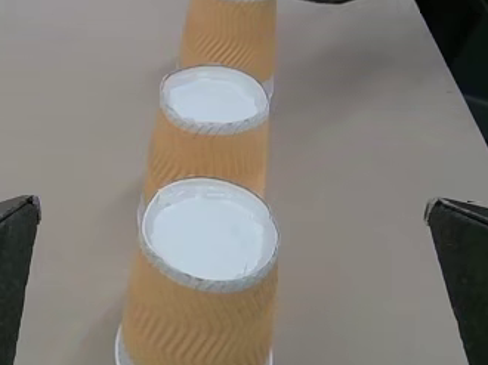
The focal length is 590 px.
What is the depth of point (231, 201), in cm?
21.6
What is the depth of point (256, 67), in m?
0.386
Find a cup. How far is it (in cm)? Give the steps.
Pixel: (194, 334)
Edges: (125, 297), (273, 306)
Apparent size = √((273 - 125)² + (306 - 297)²) = 148 px
True size ≈ 5.5 cm
Distance from the camera = focal length × true size / apparent size = 590 × 5.5 / 148 = 21.9 cm
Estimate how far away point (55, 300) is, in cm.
27.9
